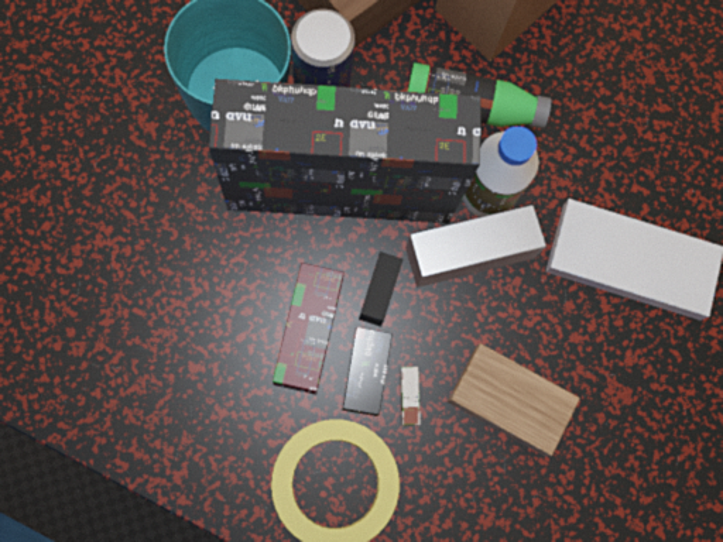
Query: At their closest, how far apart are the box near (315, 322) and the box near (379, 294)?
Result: Roughly 22 mm.
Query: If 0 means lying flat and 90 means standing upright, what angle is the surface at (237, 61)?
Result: Roughly 0°.
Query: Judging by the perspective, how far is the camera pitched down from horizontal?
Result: Roughly 76°.
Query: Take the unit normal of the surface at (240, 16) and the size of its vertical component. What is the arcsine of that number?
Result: Roughly 4°.
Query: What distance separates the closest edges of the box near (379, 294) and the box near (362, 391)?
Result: Roughly 7 mm.
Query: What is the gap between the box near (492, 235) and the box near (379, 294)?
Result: Roughly 10 mm.
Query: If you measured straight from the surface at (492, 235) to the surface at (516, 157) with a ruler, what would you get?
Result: Roughly 93 mm.
